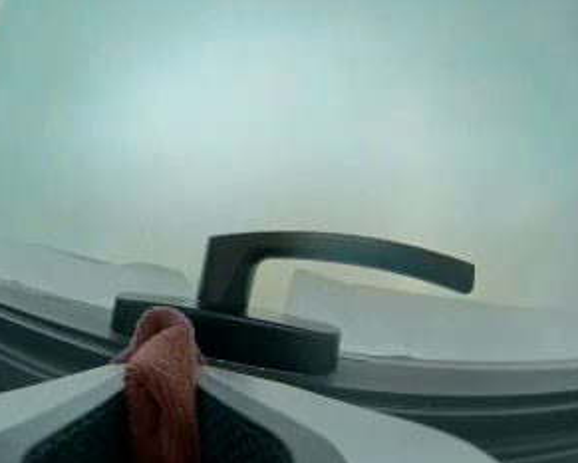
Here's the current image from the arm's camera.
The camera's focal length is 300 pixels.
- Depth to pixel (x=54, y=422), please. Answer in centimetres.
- about 4.8 cm
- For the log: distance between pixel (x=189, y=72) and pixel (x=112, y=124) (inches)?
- about 2.7 in
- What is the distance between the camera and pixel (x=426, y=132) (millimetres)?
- about 191 mm
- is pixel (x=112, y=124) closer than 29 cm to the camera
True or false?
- true
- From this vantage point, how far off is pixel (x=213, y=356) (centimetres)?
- about 13.2 cm
